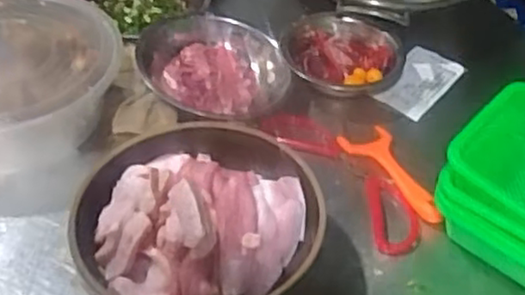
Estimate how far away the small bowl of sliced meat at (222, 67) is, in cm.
84.6
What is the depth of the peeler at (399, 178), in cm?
75.6
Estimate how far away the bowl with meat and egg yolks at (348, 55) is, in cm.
89.0
